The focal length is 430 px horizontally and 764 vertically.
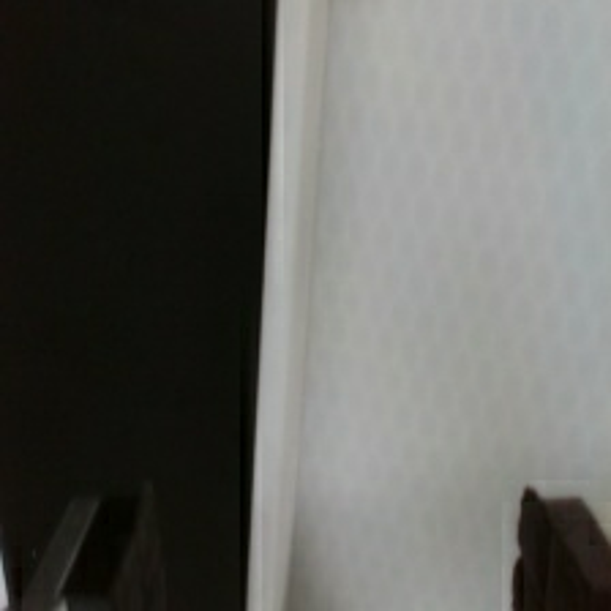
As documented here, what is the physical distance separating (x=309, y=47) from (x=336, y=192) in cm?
2.5

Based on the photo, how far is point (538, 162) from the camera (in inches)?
4.24

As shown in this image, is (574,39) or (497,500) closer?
(574,39)

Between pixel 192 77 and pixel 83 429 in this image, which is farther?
pixel 83 429

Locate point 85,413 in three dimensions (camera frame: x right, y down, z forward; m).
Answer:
(-0.077, 0.022, 0.148)

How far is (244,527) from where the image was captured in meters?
0.142

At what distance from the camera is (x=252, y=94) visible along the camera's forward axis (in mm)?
119

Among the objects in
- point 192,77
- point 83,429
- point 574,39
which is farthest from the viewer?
point 83,429

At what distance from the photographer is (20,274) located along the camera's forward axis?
0.145 meters

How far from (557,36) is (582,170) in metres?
0.019

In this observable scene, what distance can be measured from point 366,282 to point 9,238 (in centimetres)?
11.8

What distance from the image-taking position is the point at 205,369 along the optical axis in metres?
0.136

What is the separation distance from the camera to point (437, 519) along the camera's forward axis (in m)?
0.128

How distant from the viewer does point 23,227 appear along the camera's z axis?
0.141 m

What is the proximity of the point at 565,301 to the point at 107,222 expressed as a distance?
13.2 centimetres

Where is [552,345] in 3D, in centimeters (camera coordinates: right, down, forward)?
(6.4, 0.7, 11.4)

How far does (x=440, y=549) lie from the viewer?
0.129 metres

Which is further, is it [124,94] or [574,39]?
[124,94]

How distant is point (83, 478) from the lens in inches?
6.01

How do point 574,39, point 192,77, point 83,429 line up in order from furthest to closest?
1. point 83,429
2. point 192,77
3. point 574,39

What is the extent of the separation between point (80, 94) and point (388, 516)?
0.117 metres

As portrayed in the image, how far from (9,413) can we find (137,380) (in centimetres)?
5.4

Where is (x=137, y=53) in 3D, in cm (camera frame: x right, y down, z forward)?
(-4.9, -4.0, 12.4)
